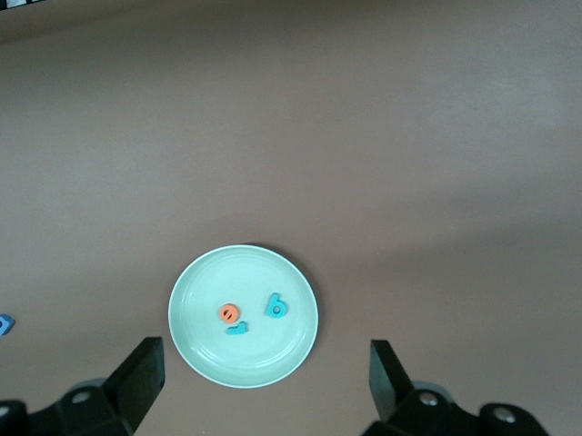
[INFO] width (the blue plate): 0.199 metres
